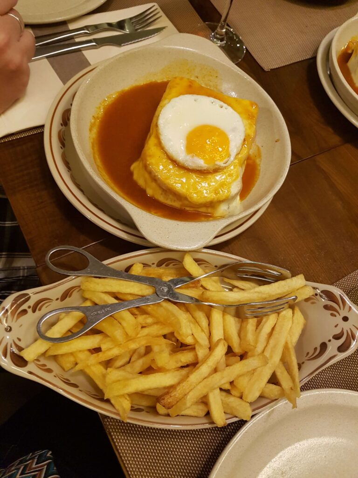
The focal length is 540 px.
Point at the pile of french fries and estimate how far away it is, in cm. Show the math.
Position in the image: (183, 346)
Edges: (28, 346), (293, 349)
Span in the image = sqrt((293 - 28)^2 + (349 - 346)^2) = 265 px
Real span: about 21.5 cm
Depth = focal length * real span / span in the image = 540 * 21.5 / 265 = 43.8 cm
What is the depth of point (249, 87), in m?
0.563
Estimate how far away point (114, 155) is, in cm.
53.3
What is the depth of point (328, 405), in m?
0.463
